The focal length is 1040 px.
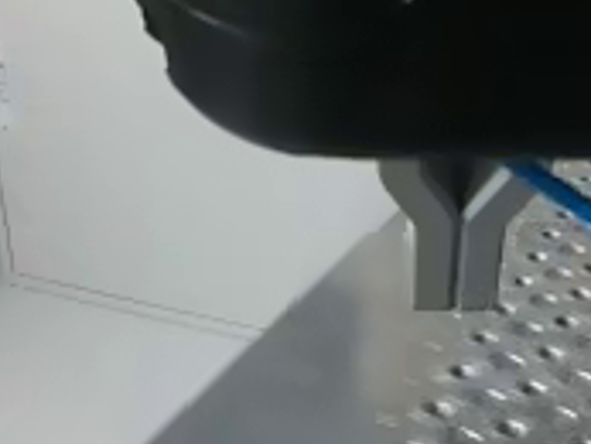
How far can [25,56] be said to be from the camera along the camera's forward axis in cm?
154.8

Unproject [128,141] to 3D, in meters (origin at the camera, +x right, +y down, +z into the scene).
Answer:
(-0.240, -0.115, 1.521)

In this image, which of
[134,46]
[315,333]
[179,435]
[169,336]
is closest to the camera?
[179,435]

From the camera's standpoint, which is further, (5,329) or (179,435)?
(5,329)

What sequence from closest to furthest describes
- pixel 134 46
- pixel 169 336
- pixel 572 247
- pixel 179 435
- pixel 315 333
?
pixel 179 435 < pixel 315 333 < pixel 572 247 < pixel 134 46 < pixel 169 336

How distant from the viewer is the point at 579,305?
321 mm

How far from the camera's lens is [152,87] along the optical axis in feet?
4.802

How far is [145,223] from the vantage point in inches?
61.51

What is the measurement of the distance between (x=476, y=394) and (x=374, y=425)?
1.24 inches

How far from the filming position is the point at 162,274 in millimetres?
1586

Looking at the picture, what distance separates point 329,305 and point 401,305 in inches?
0.88

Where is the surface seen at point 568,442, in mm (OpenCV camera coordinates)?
(69, 56, 258)

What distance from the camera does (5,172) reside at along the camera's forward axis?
5.441ft

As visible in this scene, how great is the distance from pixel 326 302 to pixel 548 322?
0.228 feet

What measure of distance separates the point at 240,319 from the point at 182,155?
25.9 cm

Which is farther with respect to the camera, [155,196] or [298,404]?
[155,196]

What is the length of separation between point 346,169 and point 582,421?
3.637 feet

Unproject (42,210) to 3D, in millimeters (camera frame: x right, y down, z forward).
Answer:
(-391, -18, 1650)

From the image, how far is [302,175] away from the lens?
4.606 ft

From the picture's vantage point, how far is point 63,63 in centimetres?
152.0

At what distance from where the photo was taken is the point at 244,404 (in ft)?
0.908

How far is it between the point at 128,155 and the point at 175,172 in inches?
3.18
